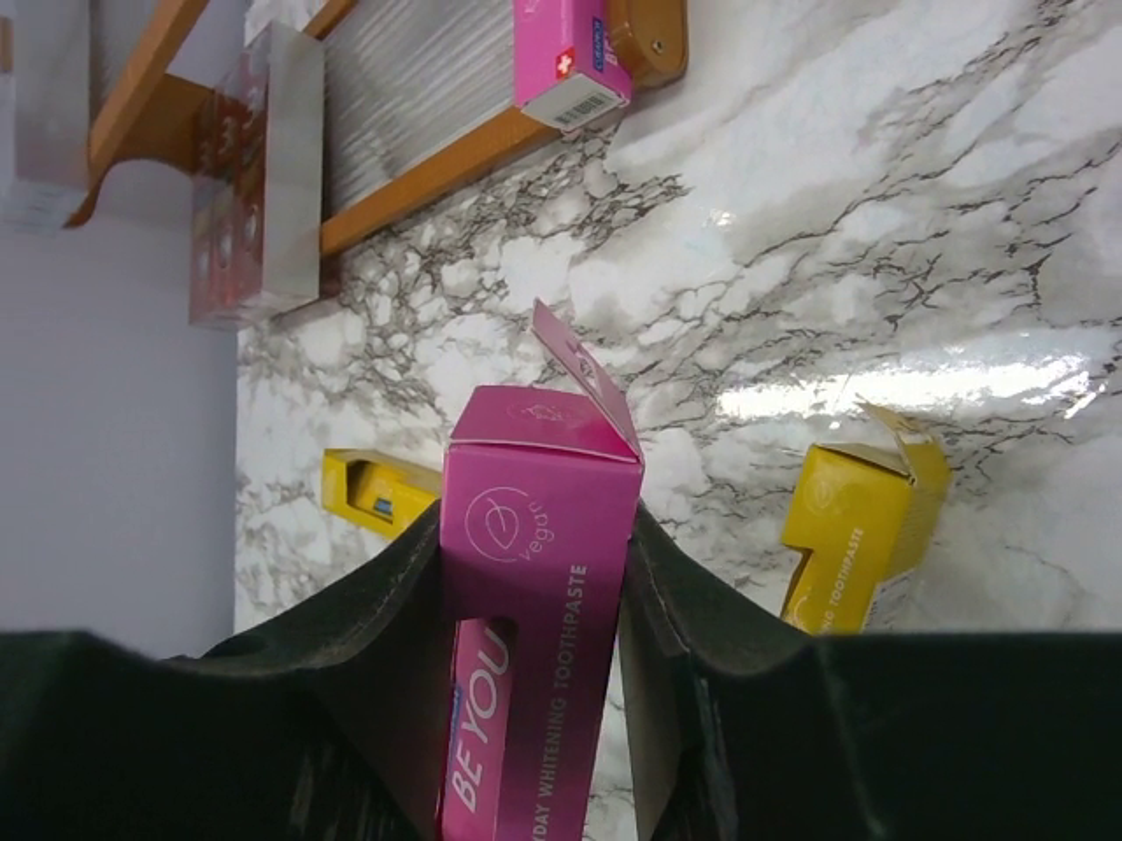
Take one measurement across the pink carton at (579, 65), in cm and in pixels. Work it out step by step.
Physical size: about 4.3 cm
Edges: (516, 65), (619, 65)
Size in the image = 619 - 516 = 103 px
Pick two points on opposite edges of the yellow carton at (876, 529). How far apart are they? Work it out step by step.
Physical size: about 4.3 cm
Edges: (793, 502), (926, 546)
Size in the image = sqrt((926 - 793)^2 + (546 - 502)^2) = 140 px
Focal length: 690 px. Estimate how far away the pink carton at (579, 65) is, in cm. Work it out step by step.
Distance from the camera = focal length * physical size / size in the image = 690 * 4.3 / 103 = 28.8 cm
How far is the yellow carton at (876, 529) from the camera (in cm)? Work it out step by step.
Distance from the camera = focal length * physical size / size in the image = 690 * 4.3 / 140 = 21.2 cm
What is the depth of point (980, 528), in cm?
20.8
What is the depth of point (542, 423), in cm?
12.4
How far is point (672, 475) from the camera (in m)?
0.293
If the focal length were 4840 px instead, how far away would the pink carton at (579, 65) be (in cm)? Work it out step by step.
Distance from the camera = focal length * physical size / size in the image = 4840 * 4.3 / 103 = 202.1 cm
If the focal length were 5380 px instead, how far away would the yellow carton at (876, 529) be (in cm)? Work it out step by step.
Distance from the camera = focal length * physical size / size in the image = 5380 * 4.3 / 140 = 165.2 cm
